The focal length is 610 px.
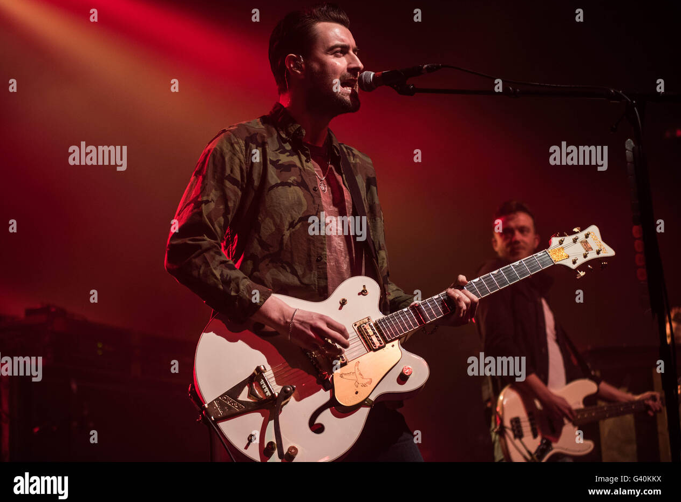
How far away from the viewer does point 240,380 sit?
2363 millimetres

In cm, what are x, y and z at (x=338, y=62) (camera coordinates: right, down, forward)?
(-1, -88, 285)

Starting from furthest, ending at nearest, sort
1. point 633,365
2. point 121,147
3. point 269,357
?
point 633,365
point 121,147
point 269,357

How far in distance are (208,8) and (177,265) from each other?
2.26m

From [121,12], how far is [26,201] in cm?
138

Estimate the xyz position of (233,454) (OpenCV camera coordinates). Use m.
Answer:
(-0.41, 0.78, 2.32)

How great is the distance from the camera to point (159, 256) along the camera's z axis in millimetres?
3918

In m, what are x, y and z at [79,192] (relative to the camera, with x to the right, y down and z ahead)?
(-1.65, -0.37, 3.82)

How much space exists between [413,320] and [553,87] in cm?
119

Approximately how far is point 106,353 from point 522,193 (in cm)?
332

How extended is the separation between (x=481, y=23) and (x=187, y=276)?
3.12 meters

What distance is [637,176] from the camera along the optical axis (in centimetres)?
261

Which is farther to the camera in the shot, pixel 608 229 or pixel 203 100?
pixel 608 229

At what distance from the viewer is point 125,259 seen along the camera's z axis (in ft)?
12.6

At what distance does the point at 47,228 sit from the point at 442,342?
310 centimetres

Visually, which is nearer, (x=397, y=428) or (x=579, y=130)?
(x=397, y=428)

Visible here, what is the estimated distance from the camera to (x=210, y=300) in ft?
7.72

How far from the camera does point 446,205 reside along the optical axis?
15.7 ft

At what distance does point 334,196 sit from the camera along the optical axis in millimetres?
2834

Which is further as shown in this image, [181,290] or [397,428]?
[181,290]

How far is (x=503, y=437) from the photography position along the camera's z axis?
414 centimetres

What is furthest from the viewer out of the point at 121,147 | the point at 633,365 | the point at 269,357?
the point at 633,365

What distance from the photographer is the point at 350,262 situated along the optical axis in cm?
278
